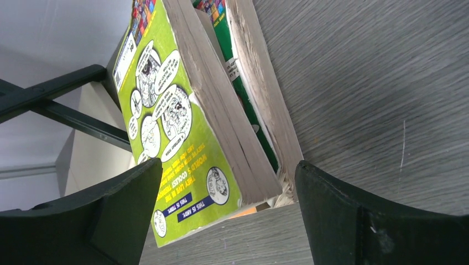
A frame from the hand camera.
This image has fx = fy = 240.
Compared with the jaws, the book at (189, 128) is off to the left.
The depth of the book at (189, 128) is sixteen centimetres.
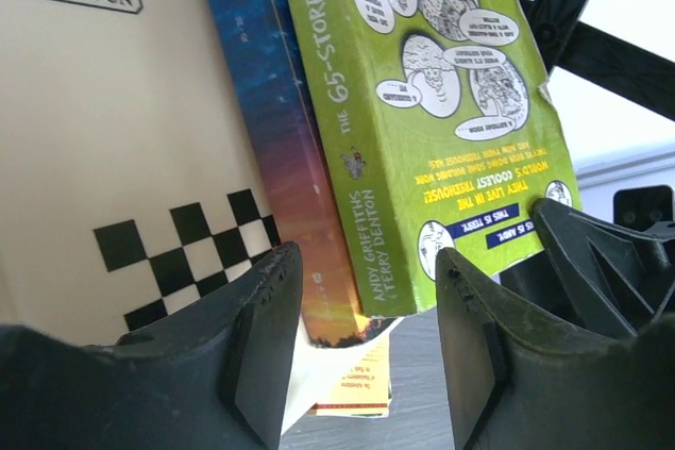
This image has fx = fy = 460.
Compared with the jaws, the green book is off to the right.
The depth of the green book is eighteen centimetres.
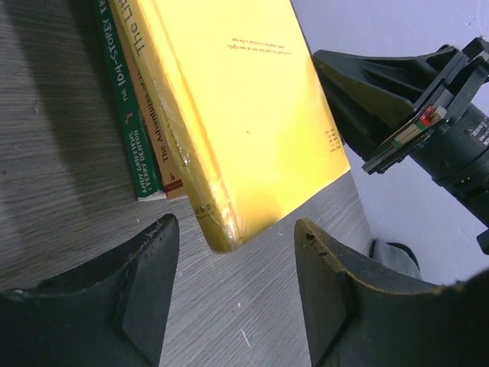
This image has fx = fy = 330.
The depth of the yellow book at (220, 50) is fifteen centimetres.
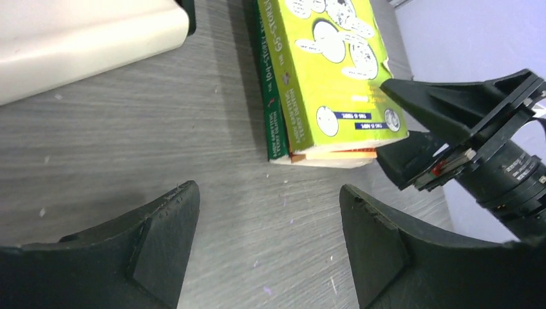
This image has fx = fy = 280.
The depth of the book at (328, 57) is twenty-two centimetres.
